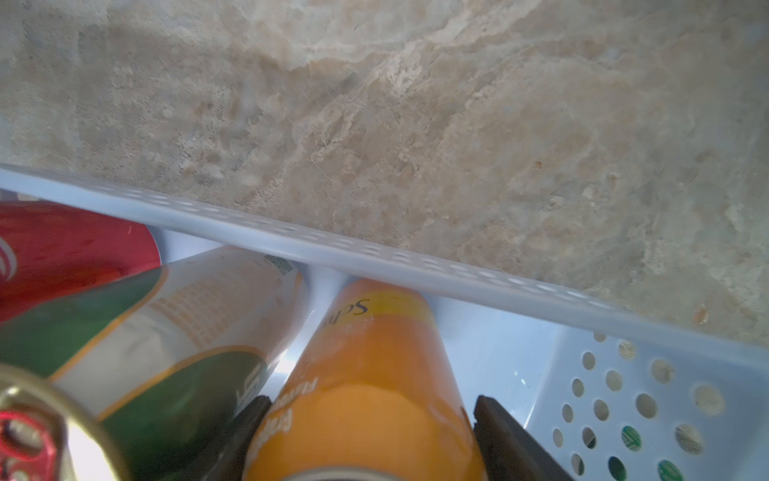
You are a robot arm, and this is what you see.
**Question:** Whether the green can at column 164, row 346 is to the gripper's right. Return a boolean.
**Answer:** false

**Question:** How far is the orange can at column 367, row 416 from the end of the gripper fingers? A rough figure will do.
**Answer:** 4 cm

